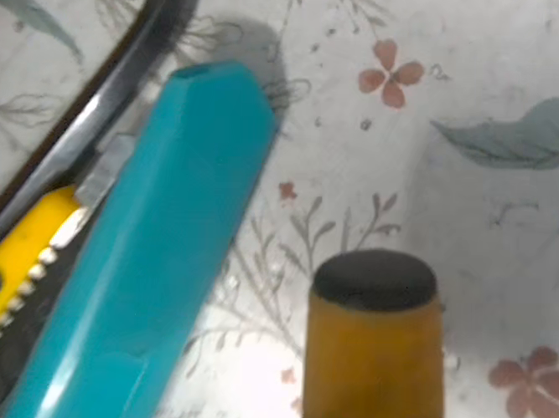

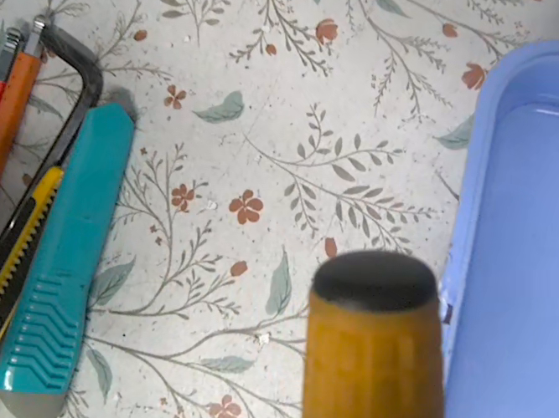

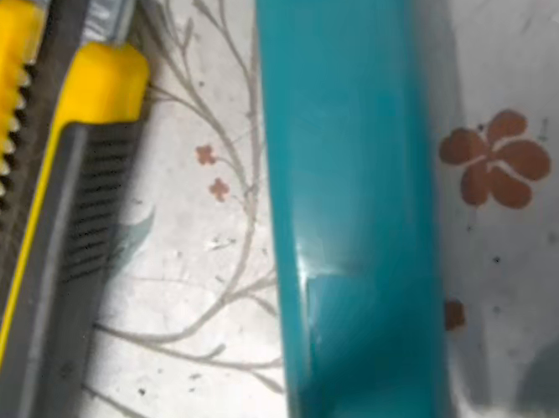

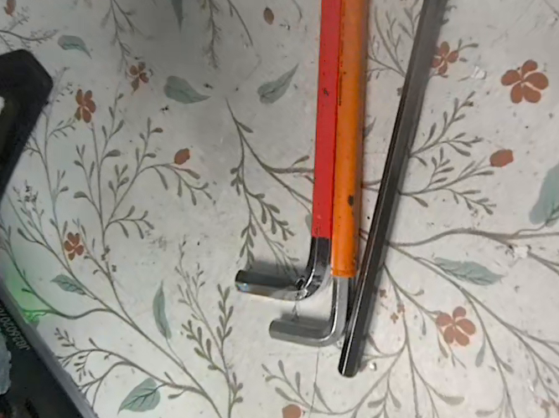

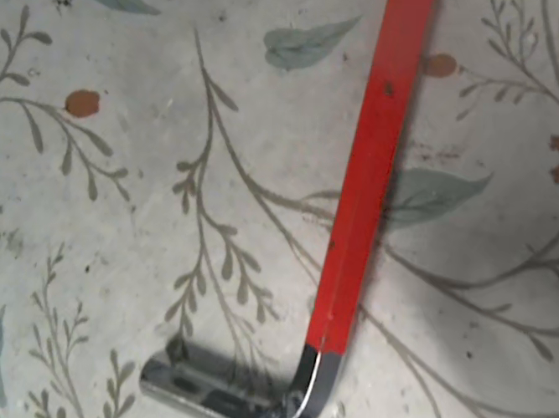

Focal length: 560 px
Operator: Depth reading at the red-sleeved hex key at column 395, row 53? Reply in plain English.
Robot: It's about 0.12m away.
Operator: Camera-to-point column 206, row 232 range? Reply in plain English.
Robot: About 0.16m from the camera.
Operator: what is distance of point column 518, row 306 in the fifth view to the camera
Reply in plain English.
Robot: 0.13m from the camera.
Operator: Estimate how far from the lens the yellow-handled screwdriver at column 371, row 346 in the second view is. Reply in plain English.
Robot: Roughly 0.08m.
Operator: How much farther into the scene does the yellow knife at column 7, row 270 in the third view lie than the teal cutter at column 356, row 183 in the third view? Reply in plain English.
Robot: My estimate is 0.03m.
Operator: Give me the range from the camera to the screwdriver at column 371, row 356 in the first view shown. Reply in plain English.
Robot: The depth is 0.08m.
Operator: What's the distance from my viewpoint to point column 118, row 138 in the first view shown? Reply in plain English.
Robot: Around 0.12m.
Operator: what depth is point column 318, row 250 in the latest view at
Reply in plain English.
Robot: About 0.15m.
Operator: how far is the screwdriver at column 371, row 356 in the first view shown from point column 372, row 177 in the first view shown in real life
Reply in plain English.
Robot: 0.05m or so.
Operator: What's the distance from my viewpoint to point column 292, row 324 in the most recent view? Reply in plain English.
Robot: The camera is 0.15m from point column 292, row 324 in the most recent view.
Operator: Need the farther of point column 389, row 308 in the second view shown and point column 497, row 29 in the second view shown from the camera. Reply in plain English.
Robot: Probably point column 497, row 29 in the second view shown.
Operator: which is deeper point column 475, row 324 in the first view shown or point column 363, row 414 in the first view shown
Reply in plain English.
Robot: Looks like point column 475, row 324 in the first view shown.
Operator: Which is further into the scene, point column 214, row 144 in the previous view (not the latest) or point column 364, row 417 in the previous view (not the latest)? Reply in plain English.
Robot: It's point column 214, row 144 in the previous view (not the latest).
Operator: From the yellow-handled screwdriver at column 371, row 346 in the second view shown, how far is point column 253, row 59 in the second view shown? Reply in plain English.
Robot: Straight line: 0.24m.
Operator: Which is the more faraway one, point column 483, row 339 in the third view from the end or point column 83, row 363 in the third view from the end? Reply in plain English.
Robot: Point column 83, row 363 in the third view from the end is farther.
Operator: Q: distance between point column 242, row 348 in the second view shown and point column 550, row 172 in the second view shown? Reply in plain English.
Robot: My estimate is 0.17m.
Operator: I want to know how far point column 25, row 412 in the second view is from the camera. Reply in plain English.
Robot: Somewhere near 0.32m.
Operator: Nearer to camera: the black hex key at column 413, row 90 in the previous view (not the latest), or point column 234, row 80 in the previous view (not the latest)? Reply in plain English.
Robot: The black hex key at column 413, row 90 in the previous view (not the latest), by the look of it.
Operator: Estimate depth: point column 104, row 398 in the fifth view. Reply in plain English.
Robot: Roughly 0.18m from the viewpoint.
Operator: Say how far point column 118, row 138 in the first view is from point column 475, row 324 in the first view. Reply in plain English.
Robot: About 0.08m, straight-line.
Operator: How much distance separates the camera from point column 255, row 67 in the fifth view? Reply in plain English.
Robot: Roughly 0.15m from the viewpoint.
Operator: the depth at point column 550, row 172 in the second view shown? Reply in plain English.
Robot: About 0.24m from the camera.
